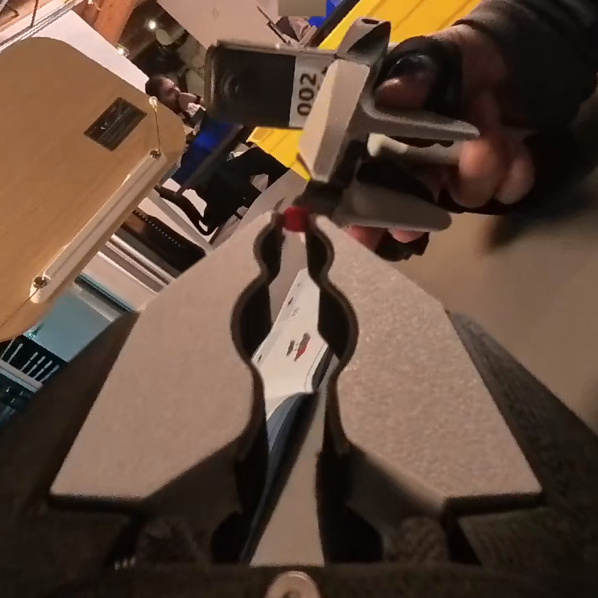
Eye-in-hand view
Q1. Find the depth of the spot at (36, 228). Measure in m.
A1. ~0.515 metres

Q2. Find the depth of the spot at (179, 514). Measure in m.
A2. ~0.066 metres

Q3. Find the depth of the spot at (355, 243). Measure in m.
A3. ~0.117 metres

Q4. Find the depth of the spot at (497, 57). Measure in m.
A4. ~0.222 metres

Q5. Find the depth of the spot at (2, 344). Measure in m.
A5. ~4.704 metres

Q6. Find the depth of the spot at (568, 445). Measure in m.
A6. ~0.073 metres

